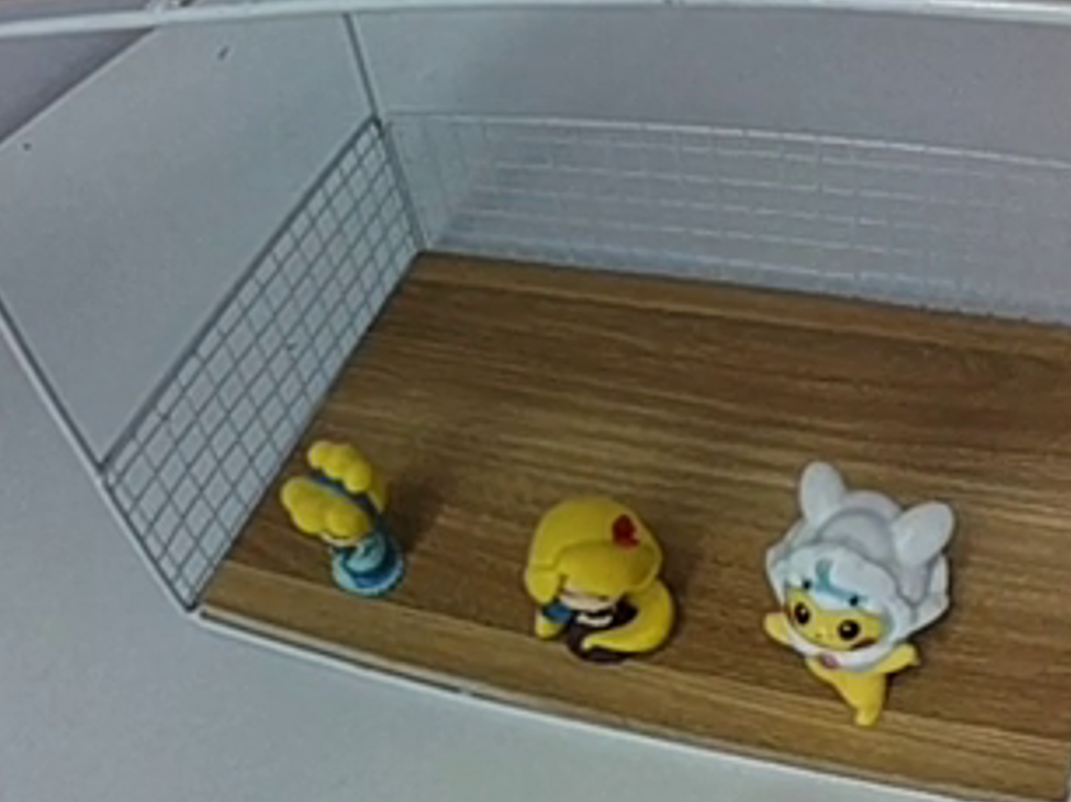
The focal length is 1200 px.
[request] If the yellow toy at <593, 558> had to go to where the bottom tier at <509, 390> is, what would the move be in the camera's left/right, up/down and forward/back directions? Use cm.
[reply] 2.9 left; 4.3 up; 12.5 forward
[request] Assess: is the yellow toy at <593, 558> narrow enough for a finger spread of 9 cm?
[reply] Yep.
